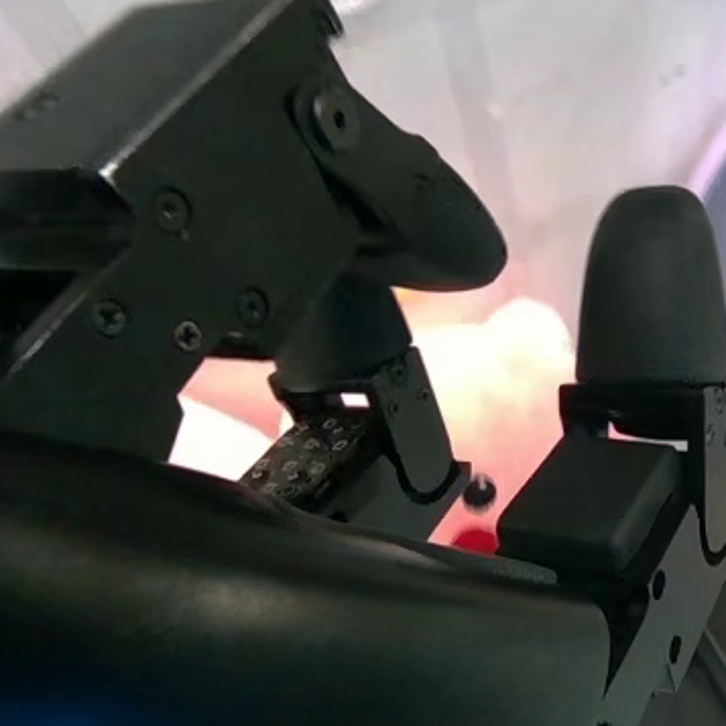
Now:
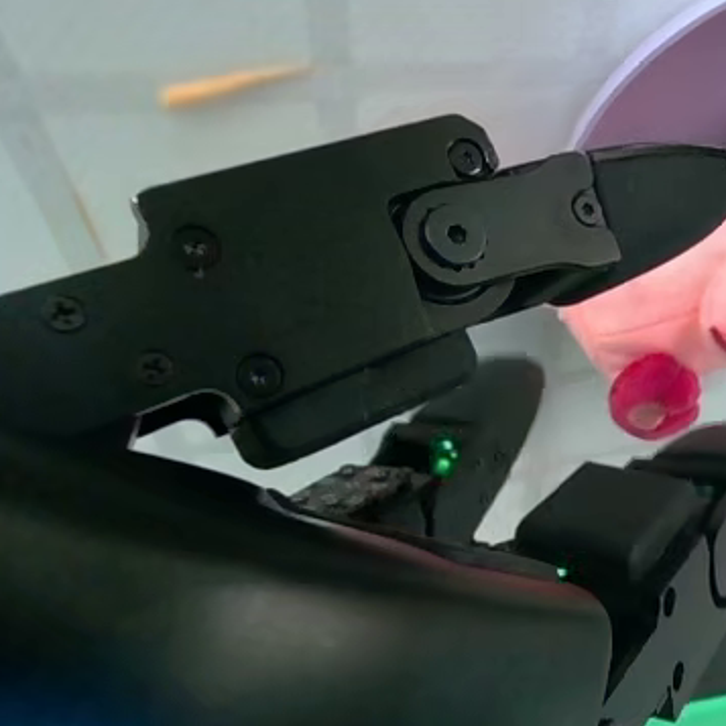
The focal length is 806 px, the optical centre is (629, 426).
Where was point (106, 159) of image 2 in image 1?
hidden
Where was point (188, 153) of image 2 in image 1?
hidden
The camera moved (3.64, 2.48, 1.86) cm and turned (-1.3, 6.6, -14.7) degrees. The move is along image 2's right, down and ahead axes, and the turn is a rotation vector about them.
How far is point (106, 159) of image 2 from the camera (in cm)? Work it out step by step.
In image 1: hidden, so can't triangulate
Depth: about 23.1 cm
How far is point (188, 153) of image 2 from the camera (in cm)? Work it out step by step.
In image 1: hidden, so can't triangulate
Depth: about 23.9 cm
